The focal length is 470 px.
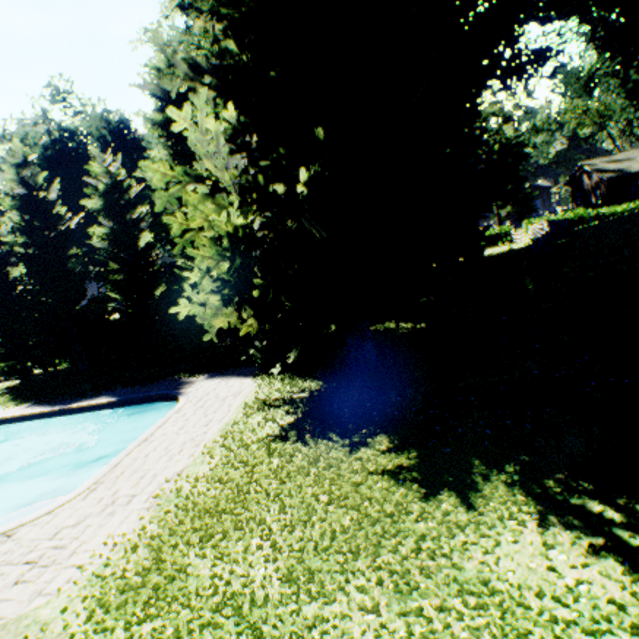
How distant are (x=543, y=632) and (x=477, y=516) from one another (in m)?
2.17

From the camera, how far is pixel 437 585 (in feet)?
19.6

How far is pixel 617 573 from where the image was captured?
19.1ft

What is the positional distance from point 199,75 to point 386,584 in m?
13.7

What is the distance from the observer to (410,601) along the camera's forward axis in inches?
229

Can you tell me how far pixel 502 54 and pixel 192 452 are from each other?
3661cm

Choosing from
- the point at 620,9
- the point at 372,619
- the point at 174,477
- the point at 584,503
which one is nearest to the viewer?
the point at 372,619

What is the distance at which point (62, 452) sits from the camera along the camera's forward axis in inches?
782

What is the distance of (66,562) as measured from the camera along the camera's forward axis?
25.6ft

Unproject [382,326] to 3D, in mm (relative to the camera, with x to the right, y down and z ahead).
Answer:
(2848, 406, 22914)

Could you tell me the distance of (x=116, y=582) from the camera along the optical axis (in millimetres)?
6907

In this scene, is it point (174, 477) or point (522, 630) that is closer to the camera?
point (522, 630)

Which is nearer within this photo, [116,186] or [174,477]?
[174,477]

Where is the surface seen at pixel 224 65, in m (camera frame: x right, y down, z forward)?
(-2.62, -6.77, 12.59)

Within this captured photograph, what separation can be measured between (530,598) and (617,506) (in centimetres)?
239

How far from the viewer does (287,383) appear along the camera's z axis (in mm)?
16303

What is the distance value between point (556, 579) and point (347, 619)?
2.56 m

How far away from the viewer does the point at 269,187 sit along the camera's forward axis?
1346cm

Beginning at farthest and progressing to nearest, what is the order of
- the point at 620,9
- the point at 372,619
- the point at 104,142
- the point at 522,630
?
the point at 104,142, the point at 620,9, the point at 372,619, the point at 522,630

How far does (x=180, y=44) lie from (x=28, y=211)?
44.5 ft

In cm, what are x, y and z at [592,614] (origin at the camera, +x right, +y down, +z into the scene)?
(292, 322, 531)

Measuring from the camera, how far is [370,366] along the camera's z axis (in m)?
15.9

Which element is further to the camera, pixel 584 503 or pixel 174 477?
pixel 174 477
